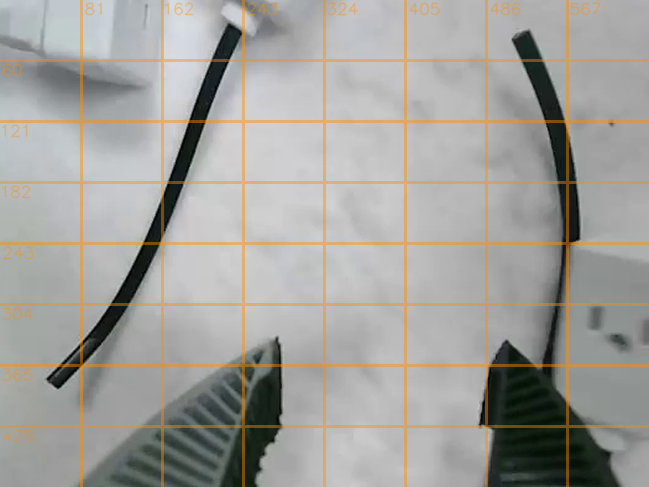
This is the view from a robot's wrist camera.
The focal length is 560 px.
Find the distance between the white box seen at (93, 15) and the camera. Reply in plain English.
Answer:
Around 0.145 m.
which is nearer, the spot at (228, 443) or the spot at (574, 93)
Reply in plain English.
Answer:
That's the spot at (228, 443).
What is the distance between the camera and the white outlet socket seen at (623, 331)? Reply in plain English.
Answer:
0.147 m from the camera.
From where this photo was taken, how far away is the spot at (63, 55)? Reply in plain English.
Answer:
Its depth is about 0.147 m.
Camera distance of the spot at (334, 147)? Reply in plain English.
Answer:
The camera is 0.149 m from the spot at (334, 147).
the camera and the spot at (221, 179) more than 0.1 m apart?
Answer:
yes
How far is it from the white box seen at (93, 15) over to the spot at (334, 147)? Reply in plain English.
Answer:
Somewhere around 0.071 m.
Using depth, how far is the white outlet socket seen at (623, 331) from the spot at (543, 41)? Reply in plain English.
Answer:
Best guess: 0.075 m.
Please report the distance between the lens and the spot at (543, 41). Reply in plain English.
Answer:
0.139 m, roughly.
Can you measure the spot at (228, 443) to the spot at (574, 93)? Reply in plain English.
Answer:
Roughly 0.114 m.
